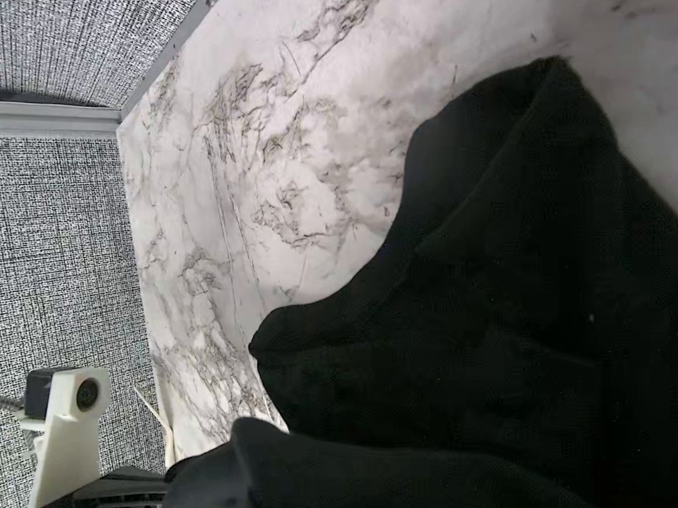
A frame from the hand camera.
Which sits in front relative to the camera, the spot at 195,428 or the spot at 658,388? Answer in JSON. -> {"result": "spot at 658,388"}
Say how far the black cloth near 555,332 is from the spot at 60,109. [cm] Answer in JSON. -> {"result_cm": 68.1}
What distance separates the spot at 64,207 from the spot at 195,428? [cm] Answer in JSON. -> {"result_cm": 40.1}
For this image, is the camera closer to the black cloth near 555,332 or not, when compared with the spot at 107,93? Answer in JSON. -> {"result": true}
